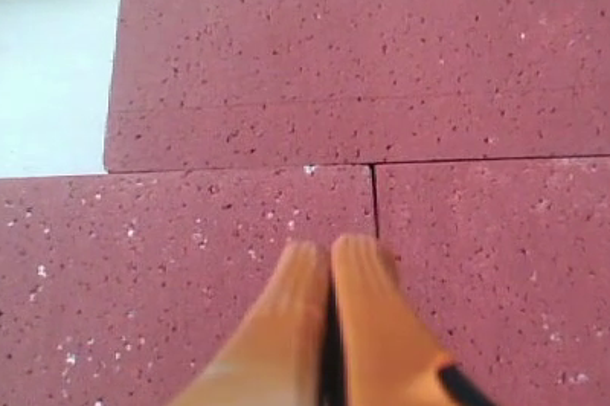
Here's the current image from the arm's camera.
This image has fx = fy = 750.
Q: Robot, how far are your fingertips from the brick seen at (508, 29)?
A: 8.3 inches
